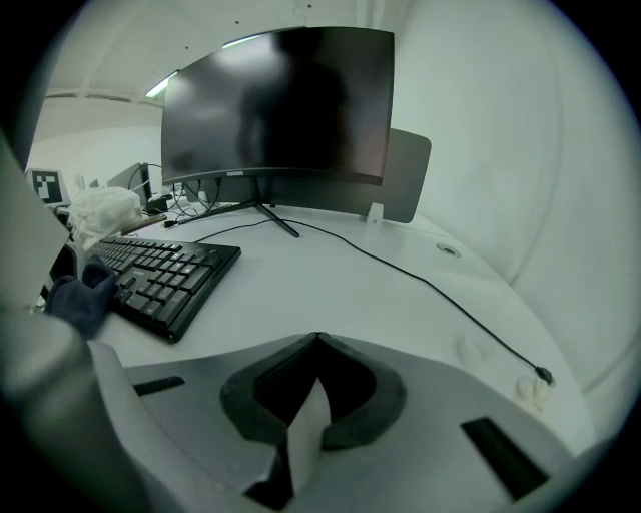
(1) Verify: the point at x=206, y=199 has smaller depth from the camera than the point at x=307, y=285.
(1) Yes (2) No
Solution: 2
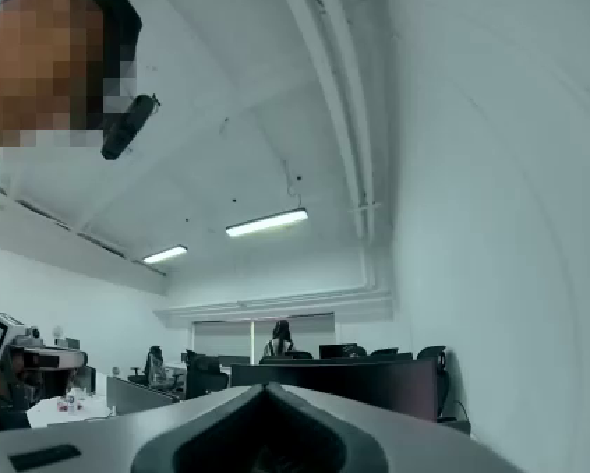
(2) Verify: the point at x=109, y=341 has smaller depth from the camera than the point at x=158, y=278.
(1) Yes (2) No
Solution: 1
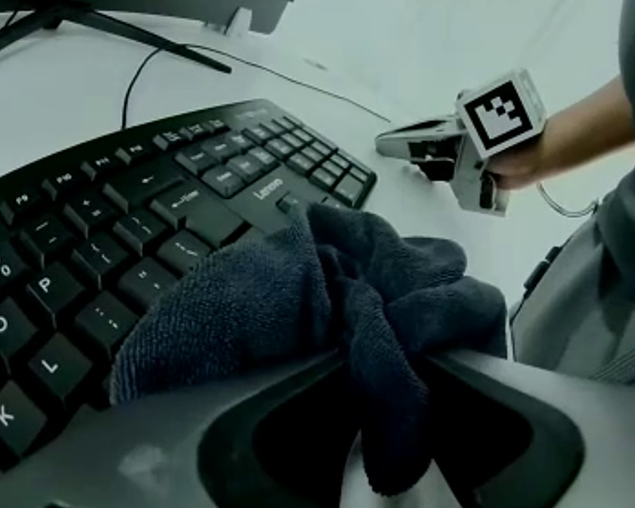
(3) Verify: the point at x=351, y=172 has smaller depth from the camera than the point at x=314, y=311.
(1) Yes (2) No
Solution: 2
